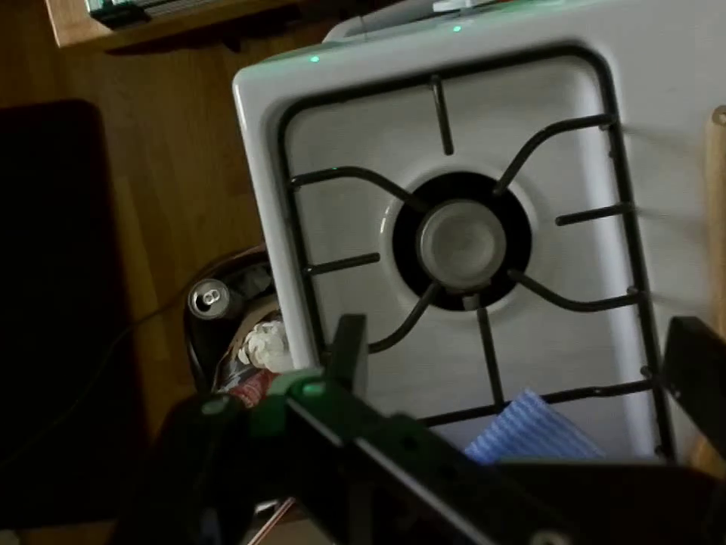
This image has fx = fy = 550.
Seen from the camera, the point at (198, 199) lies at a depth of 135.1 cm.
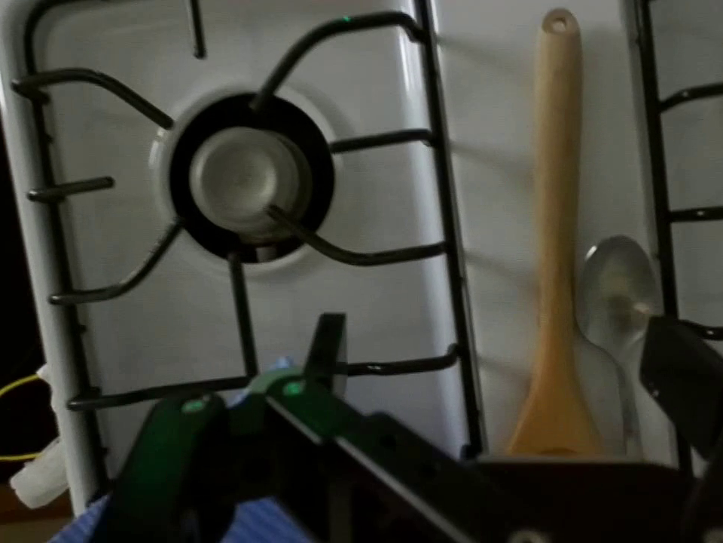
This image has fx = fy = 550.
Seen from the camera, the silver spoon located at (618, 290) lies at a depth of 28.0 cm.
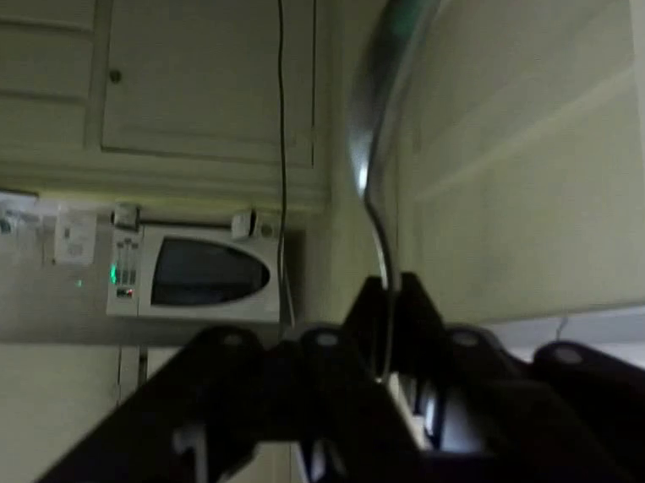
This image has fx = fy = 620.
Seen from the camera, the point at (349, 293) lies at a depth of 133.7 cm.
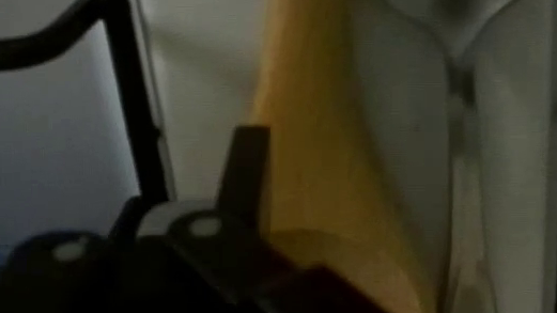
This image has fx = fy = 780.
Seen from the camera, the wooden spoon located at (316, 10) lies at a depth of 17.7 cm.
